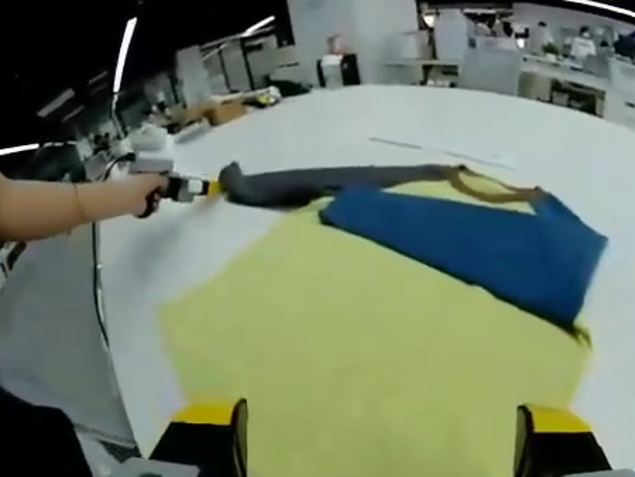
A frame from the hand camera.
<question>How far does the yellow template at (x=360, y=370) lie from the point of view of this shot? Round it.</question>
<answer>20 cm</answer>
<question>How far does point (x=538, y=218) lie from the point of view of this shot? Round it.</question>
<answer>26 cm</answer>
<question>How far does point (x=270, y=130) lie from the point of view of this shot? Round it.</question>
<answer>87 cm</answer>
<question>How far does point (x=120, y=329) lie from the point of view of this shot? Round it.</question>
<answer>31 cm</answer>
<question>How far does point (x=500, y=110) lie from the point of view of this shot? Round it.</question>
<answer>64 cm</answer>
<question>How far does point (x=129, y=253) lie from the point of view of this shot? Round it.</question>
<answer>48 cm</answer>
